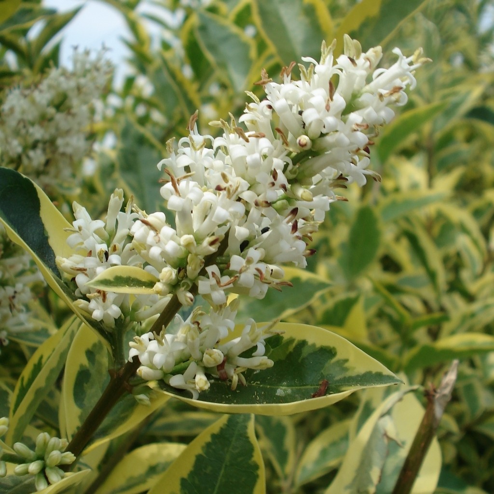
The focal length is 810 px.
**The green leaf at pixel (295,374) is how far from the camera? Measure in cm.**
15.3

